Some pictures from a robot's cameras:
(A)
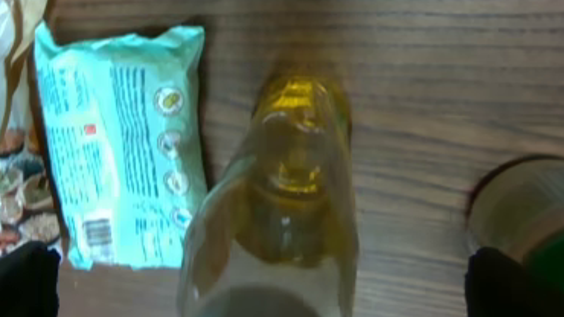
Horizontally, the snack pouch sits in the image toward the left.
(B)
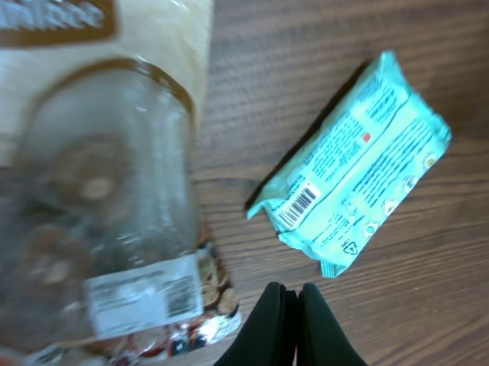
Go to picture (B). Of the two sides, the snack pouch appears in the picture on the right.
